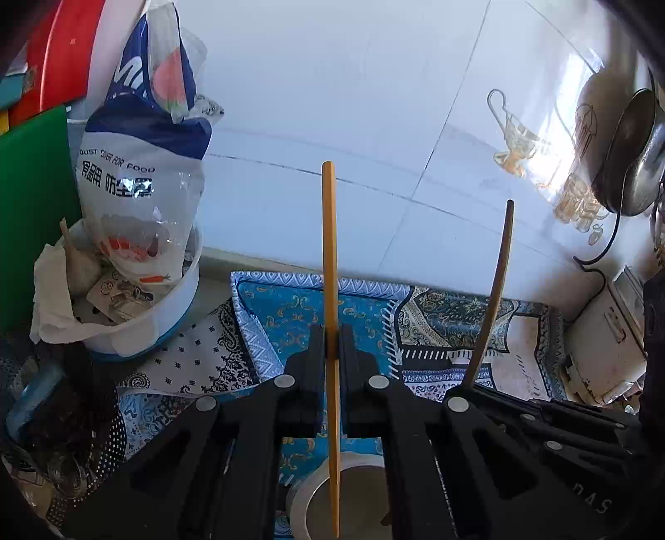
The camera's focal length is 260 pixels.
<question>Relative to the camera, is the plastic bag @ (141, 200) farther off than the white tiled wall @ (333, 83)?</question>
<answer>No</answer>
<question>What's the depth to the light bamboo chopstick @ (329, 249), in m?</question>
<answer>About 0.131 meters</answer>
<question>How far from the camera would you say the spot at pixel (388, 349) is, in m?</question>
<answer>About 0.321 meters</answer>
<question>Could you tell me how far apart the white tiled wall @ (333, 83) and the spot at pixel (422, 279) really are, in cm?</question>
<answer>About 27.1 centimeters</answer>
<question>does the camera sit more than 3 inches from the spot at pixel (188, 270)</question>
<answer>Yes</answer>
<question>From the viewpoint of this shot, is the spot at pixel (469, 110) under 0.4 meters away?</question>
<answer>Yes</answer>
